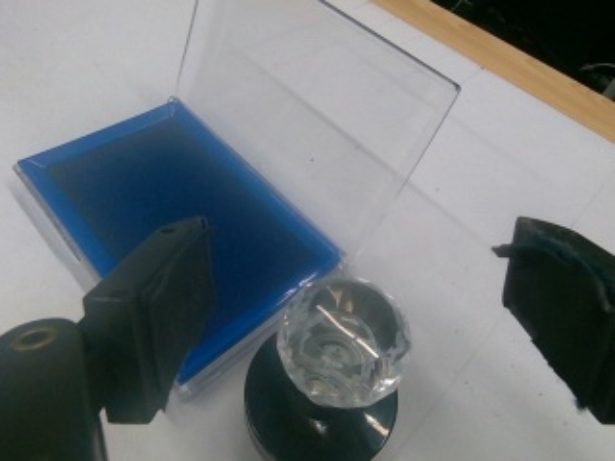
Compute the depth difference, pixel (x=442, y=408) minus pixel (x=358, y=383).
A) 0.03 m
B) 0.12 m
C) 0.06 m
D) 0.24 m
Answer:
C)
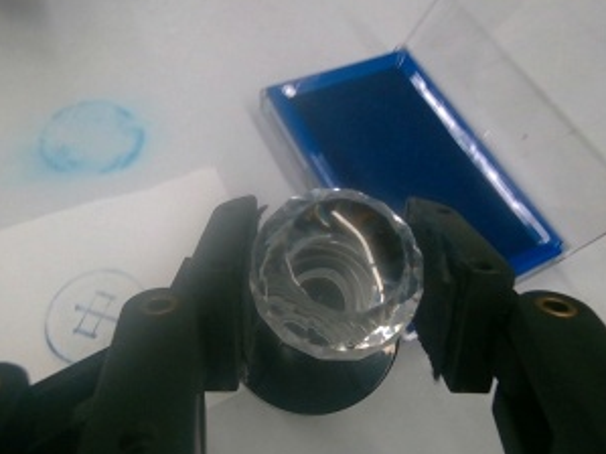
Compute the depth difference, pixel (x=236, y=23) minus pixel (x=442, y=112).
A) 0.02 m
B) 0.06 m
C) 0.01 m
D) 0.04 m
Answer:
D)
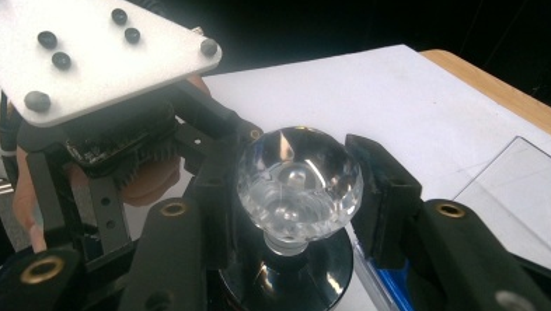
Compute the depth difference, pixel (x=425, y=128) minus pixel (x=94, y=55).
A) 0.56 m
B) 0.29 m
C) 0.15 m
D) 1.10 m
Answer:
B)
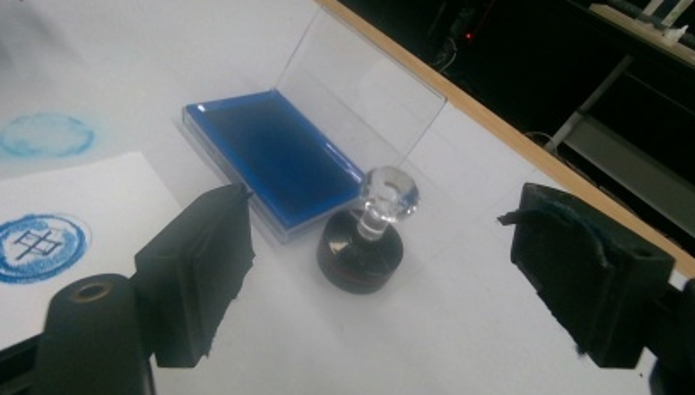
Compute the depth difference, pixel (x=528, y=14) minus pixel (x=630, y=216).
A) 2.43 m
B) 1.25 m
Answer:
B)
